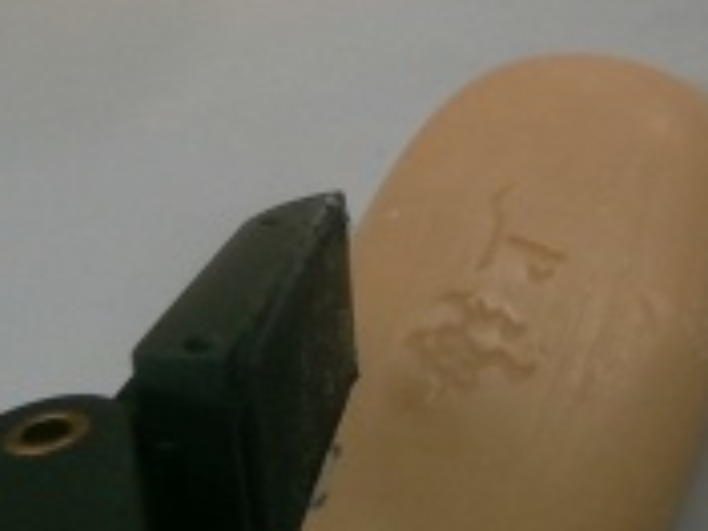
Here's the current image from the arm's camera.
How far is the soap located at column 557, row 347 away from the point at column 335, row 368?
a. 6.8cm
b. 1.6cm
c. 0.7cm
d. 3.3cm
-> d
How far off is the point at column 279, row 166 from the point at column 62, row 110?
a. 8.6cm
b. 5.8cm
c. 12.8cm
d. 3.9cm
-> b
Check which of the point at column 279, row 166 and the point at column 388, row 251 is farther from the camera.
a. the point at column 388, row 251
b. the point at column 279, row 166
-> b
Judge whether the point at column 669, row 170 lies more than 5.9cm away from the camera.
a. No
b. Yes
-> b
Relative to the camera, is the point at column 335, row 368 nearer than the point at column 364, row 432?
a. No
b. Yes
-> b
